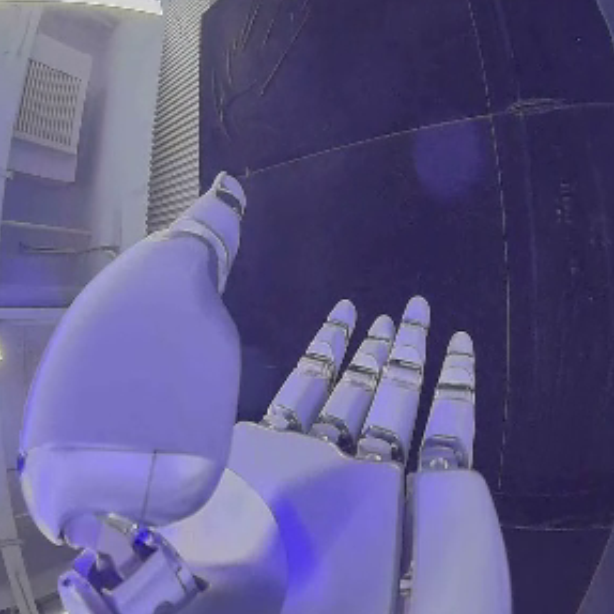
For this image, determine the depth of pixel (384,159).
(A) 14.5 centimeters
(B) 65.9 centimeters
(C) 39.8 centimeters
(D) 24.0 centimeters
(B) 65.9 centimeters
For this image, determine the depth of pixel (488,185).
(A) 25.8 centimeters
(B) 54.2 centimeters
(B) 54.2 centimeters
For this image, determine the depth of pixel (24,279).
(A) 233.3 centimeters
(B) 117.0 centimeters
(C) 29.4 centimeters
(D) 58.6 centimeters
(B) 117.0 centimeters
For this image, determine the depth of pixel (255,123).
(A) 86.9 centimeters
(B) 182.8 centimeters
(A) 86.9 centimeters
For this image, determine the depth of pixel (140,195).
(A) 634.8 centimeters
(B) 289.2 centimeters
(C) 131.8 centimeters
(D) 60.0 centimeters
(C) 131.8 centimeters
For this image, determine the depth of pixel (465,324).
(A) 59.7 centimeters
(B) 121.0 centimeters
(A) 59.7 centimeters
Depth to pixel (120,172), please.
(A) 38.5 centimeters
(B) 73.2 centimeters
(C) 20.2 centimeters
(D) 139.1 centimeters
(D) 139.1 centimeters
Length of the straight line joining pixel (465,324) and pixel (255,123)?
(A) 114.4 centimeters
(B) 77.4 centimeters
(B) 77.4 centimeters
